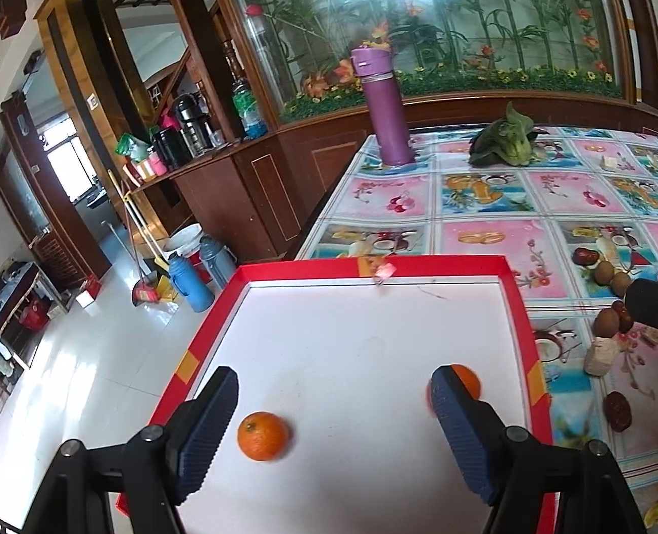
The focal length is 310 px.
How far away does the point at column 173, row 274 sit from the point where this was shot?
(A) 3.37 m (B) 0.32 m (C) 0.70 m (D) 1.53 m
D
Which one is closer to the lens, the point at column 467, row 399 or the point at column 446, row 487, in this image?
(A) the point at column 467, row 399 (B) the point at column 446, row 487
A
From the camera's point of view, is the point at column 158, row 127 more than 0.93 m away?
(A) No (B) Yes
B
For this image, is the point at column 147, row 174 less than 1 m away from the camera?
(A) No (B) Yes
A
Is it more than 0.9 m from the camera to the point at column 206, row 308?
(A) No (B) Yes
B
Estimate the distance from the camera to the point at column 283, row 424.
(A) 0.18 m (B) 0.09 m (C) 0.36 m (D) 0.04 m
A
